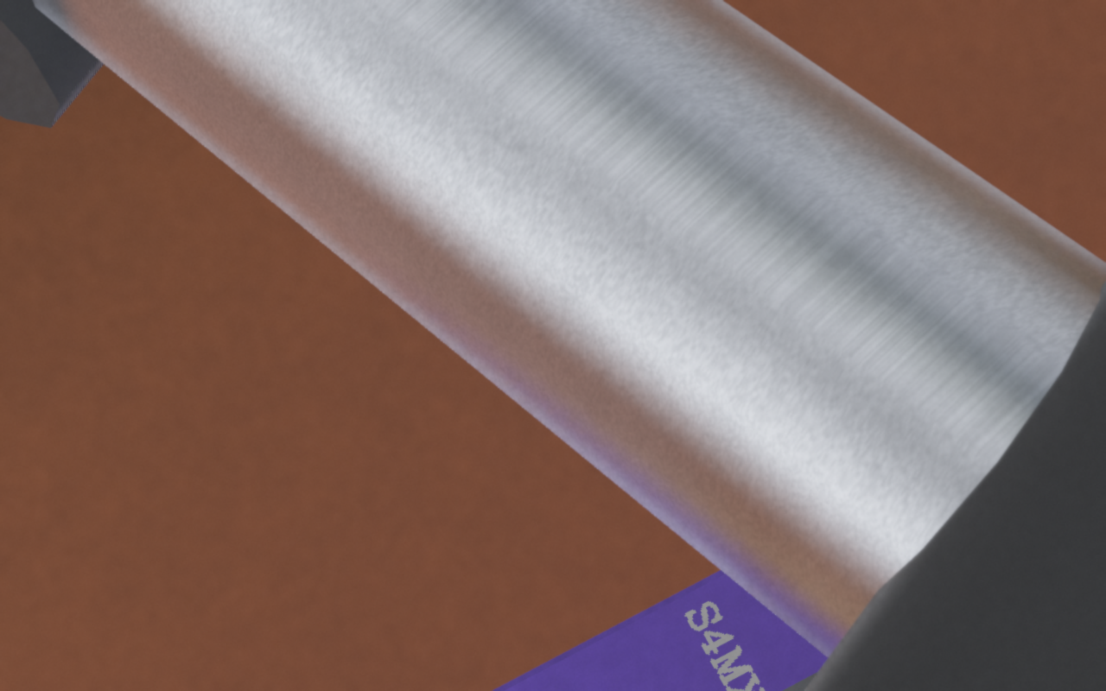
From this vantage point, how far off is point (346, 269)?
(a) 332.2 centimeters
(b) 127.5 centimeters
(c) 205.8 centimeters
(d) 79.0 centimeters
c

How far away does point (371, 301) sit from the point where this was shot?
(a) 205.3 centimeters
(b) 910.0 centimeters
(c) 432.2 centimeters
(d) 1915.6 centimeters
a

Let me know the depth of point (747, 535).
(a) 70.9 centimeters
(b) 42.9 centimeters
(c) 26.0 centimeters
a

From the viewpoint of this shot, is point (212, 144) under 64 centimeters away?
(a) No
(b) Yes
a

